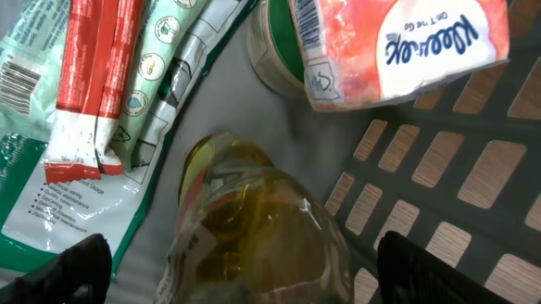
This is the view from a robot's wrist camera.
- Suppose a hand presses on the camera-view right side of the barcode at (17, 82) and shoves it sideways; will the barcode at (17, 82) go away from the gripper or toward the gripper?
- Away from the gripper
- If the camera turned toward the barcode at (17, 82) and badly overshot, from which edge of the view would the barcode at (17, 82) leave, right or left?
- Right
